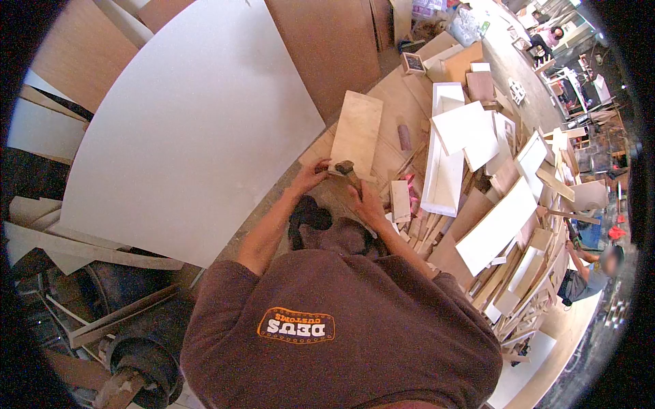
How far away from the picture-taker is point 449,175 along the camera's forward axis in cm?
65.1

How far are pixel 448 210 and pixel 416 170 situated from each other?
223mm

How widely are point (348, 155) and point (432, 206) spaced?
13.20 inches

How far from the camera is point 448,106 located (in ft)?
2.334

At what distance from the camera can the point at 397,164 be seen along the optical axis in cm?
74.3

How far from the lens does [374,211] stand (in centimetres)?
54.4

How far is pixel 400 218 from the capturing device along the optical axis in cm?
70.5

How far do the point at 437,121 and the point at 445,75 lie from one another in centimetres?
33.2

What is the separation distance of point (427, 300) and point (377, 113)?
64.6 centimetres

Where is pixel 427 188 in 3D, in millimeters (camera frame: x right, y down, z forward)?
(337, -26, 635)

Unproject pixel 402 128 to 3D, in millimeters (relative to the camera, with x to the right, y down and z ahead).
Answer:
(301, -268, 746)

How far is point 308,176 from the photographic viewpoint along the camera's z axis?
606 mm

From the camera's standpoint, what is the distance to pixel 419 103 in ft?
2.454

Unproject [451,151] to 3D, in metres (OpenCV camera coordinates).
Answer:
(0.451, -0.163, 0.637)

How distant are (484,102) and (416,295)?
104.0 centimetres

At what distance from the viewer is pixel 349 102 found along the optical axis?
2.353ft

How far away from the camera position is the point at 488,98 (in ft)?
2.540
